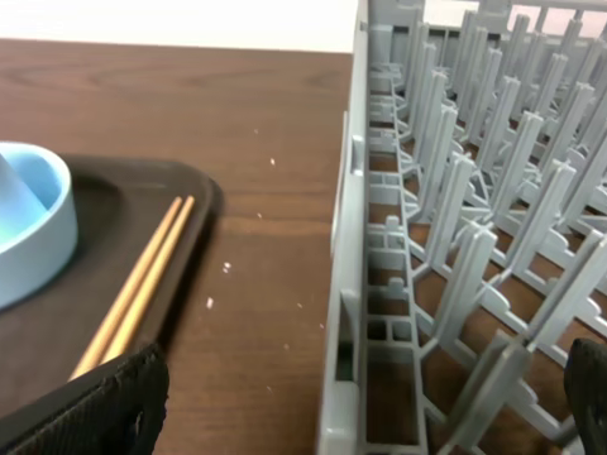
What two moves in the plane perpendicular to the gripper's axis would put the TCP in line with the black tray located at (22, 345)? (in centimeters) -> 17.8 centimetres left / 7.6 centimetres down
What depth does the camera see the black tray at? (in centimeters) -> 21.5 centimetres
